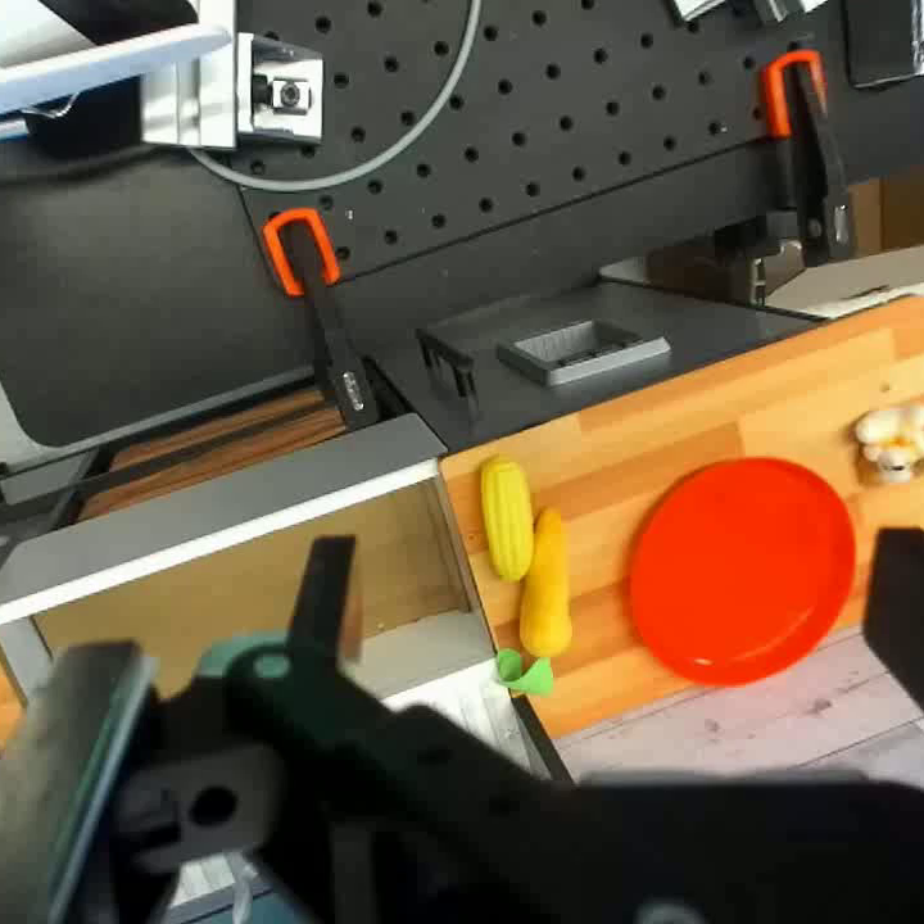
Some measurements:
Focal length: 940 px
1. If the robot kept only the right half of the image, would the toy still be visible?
yes
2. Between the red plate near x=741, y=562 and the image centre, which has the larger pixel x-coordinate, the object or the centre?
the object
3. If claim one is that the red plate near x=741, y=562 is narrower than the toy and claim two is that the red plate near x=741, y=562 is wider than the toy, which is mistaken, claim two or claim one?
claim one
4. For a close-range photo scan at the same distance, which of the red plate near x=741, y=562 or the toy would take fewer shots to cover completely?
the toy
